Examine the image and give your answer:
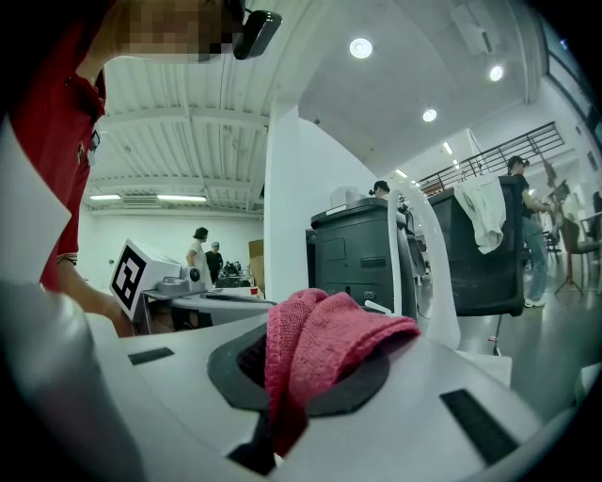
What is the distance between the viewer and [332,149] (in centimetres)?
253.4

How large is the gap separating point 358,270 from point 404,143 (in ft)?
17.77

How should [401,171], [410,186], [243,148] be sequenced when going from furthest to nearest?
[401,171], [243,148], [410,186]

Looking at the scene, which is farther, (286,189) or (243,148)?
(243,148)

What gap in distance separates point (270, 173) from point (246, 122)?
1.29 meters

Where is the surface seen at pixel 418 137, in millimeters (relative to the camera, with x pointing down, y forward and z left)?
(-3232, 3195, -3641)

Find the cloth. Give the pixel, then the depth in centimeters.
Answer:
(316, 354), 5.9 centimeters

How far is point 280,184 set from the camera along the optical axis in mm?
939

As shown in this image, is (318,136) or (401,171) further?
(401,171)

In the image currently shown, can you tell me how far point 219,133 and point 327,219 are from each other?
7.658 ft

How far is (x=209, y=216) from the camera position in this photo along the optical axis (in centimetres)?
346.6

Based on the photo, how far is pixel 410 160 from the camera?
406.2 cm

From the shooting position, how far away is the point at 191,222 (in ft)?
10.70

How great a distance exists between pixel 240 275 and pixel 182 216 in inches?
104.07

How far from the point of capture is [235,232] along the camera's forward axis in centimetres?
368.2

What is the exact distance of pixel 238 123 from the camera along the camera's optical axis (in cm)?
147.2

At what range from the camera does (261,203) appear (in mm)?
3723

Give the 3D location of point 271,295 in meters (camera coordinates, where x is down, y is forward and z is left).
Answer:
(0.329, 0.797, 0.190)
